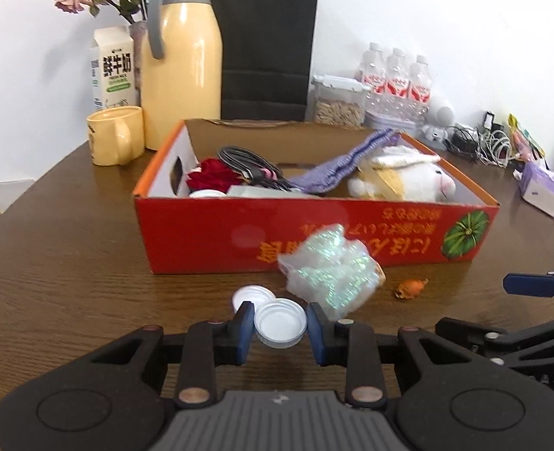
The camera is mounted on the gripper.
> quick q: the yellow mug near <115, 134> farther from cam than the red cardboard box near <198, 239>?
Yes
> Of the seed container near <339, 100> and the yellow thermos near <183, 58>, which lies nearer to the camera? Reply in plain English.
Between the seed container near <339, 100> and the yellow thermos near <183, 58>, the one that comes first in depth is the yellow thermos.
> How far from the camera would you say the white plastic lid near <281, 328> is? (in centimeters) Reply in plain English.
The z-distance from the camera to the white plastic lid near <281, 328> is 13.7cm.
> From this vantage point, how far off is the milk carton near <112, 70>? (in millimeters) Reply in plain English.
From where the picture was taken, the milk carton near <112, 70> is about 436mm away.
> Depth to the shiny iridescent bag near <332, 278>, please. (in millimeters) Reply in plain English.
The depth of the shiny iridescent bag near <332, 278> is 174mm.
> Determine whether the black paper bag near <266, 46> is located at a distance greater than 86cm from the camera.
No
